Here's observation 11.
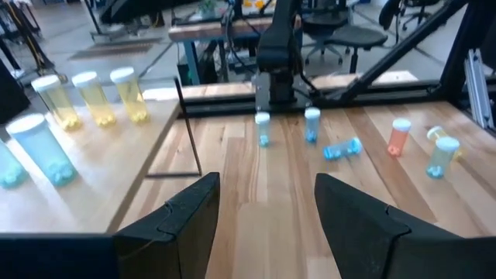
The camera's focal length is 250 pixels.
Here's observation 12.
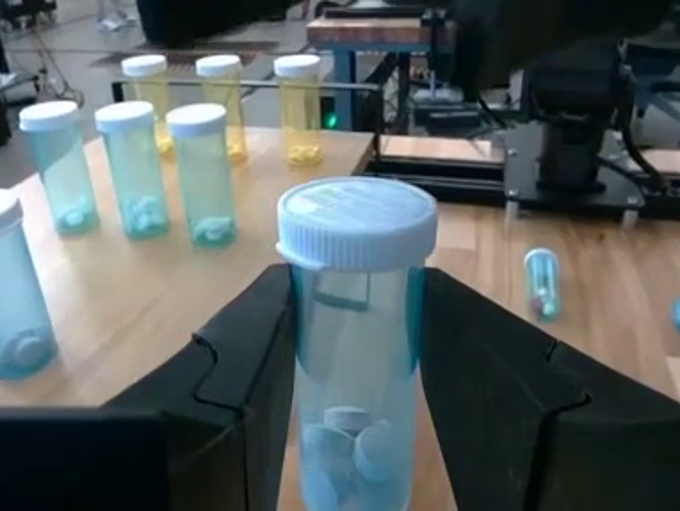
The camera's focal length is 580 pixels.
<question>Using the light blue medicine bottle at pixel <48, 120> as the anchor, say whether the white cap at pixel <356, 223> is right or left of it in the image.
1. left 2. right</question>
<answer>2</answer>
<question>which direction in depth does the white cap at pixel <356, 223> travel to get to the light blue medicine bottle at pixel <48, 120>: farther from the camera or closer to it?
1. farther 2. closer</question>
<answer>1</answer>
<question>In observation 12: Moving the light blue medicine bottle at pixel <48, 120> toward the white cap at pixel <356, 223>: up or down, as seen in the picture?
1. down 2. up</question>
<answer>1</answer>
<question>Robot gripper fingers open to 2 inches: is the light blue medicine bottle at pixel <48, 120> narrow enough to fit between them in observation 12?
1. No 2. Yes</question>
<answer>2</answer>
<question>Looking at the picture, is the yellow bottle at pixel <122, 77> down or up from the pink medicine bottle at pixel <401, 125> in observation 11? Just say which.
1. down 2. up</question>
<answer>2</answer>
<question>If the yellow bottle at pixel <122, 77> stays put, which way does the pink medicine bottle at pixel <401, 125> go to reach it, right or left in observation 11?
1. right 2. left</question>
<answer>2</answer>
